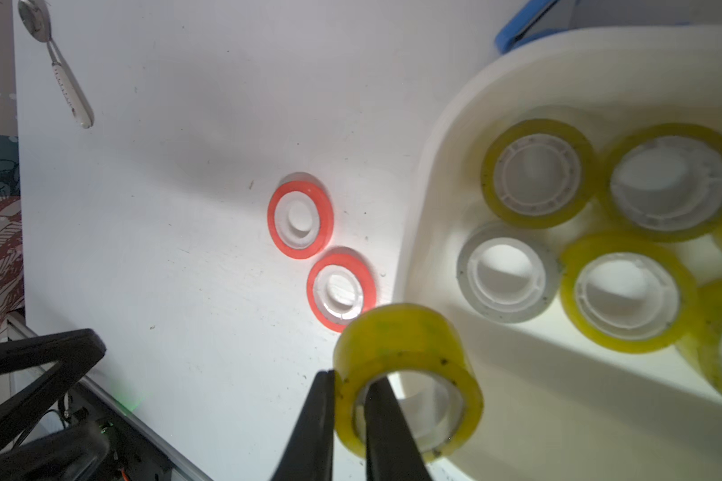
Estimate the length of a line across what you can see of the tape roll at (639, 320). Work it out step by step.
True size ≈ 5.1 cm
Edge pixels: (629, 233), (629, 352)
Size in the image = 352 - 233 = 119 px
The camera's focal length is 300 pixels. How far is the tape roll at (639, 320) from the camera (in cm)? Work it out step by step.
Depth = focal length · true size / size in the image = 300 · 5.1 / 119 = 12.9 cm
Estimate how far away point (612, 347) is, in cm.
13.8
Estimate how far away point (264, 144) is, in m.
0.23
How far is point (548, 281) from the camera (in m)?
0.15
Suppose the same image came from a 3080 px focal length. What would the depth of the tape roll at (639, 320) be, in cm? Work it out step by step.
Depth = focal length · true size / size in the image = 3080 · 5.1 / 119 = 132.0 cm
